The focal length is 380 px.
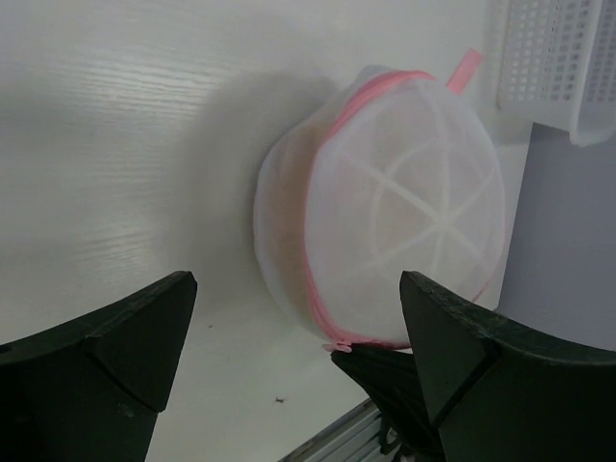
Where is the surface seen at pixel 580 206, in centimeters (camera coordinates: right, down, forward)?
(45.7, -4.1, 62.4)

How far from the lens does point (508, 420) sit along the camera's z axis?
6.9cm

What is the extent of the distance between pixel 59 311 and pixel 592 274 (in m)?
0.746

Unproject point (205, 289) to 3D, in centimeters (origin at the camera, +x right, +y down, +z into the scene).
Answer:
(-7.1, 4.1, 26.2)

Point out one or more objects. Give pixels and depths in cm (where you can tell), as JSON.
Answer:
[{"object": "bra", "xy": [282, 206]}, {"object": "bag", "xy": [386, 220], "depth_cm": 21.3}]

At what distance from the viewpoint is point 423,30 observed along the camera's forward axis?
0.364 metres

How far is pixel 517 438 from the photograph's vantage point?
0.068 meters

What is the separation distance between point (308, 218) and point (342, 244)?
0.024 m

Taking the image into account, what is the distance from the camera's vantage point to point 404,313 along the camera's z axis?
5.68 inches

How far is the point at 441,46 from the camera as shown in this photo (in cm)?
39.1

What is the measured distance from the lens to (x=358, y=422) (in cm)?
44.8

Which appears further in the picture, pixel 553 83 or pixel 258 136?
pixel 553 83

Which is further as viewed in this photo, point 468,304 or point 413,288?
point 413,288

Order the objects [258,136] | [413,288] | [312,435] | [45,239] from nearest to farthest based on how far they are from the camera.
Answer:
[413,288] → [45,239] → [258,136] → [312,435]

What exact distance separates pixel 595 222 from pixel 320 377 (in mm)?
541

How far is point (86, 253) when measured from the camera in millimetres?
206

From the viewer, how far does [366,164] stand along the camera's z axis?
202 millimetres

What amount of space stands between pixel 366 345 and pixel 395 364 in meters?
0.020
